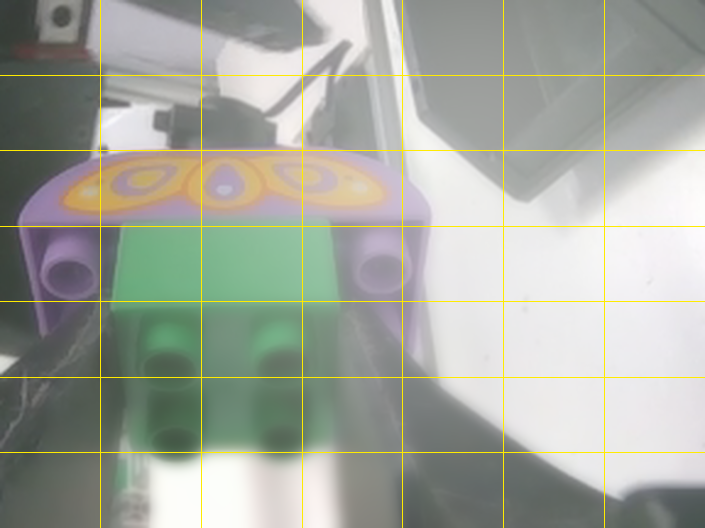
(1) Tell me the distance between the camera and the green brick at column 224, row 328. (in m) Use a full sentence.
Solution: The depth of the green brick at column 224, row 328 is 0.136 m.
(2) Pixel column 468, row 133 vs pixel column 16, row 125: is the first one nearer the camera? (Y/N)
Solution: N.
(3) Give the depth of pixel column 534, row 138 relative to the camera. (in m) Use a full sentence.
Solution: The depth of pixel column 534, row 138 is 0.447 m.
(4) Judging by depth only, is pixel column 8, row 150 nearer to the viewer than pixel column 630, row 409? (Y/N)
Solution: Y.
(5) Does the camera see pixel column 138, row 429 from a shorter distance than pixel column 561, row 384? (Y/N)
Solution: Y.
